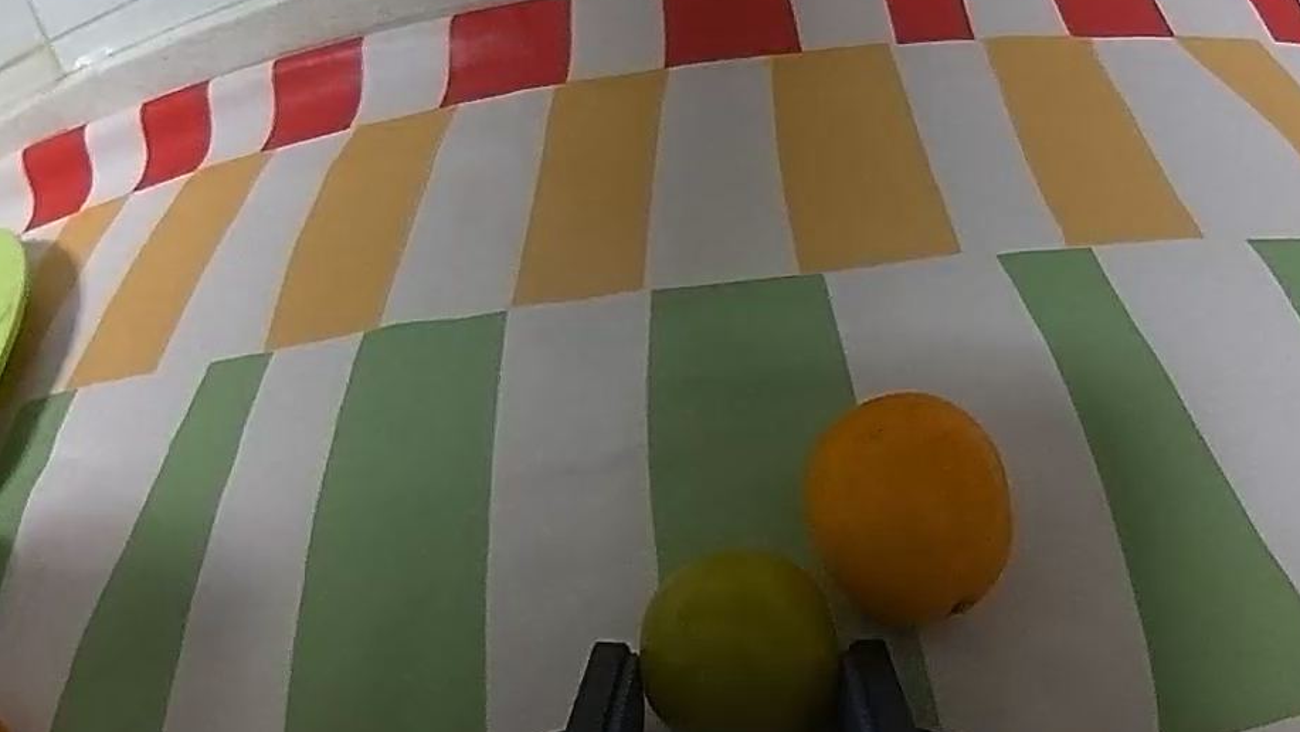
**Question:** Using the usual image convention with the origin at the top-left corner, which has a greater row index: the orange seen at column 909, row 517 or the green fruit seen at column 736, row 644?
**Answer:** the green fruit

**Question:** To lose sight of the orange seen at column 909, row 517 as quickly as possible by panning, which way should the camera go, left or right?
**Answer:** left

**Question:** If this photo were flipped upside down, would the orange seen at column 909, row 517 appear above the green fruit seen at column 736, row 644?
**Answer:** no

